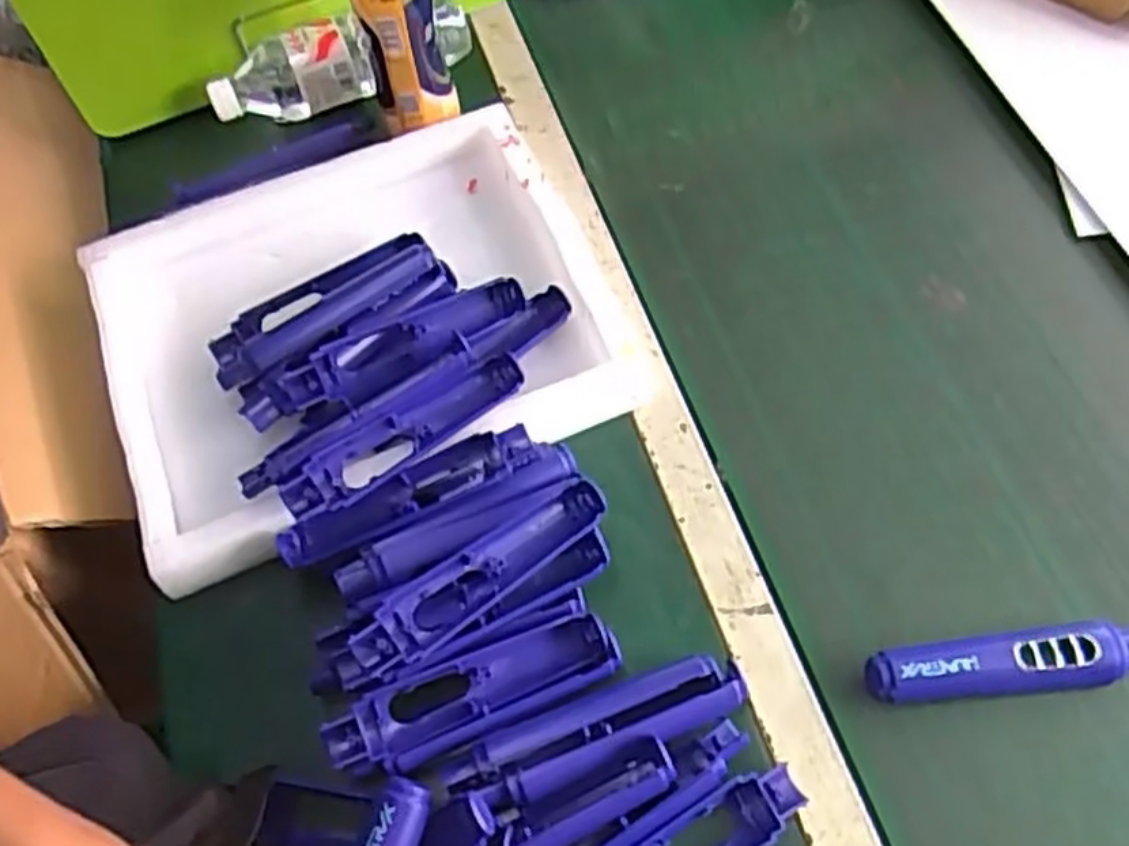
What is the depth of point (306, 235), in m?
0.669
